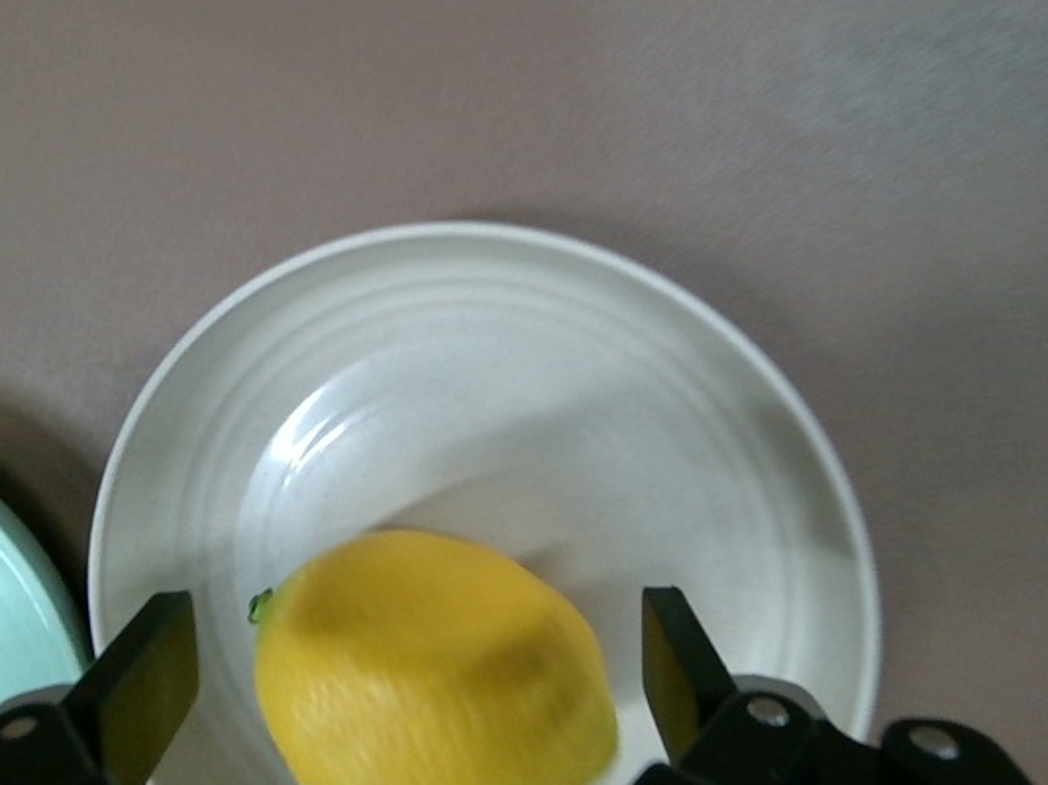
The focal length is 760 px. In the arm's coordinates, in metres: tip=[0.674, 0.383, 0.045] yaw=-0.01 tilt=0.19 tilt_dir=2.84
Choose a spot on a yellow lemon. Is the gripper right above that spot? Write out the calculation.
Yellow lemon: pixel (428, 666)
Going straight down, the gripper lands at: (431, 581)
Gap right in the image ≈ 0.003 m
Gap up in the image ≈ -0.011 m
Image right, in the arm's axes = (cos(yaw), sin(yaw)) = (cos(-0.01), sin(-0.01)) = (1.000, -0.010)
Image up, in the arm's axes = (-sin(yaw), cos(yaw)) = (0.010, 1.000)
Move = gap right × image right + gap up × image up = 0.003 × (1.000, -0.010) + (-0.011) × (0.010, 1.000) = (0.003, -0.011) m
New position = tip + move = (0.674, 0.383) + (0.003, -0.011) = (0.677, 0.372) m
Distance to move = √(0.003² + (-0.011)²) = 0.011 m
Lined up (within 0.02 m)? 0.011 < 0.02, so yes
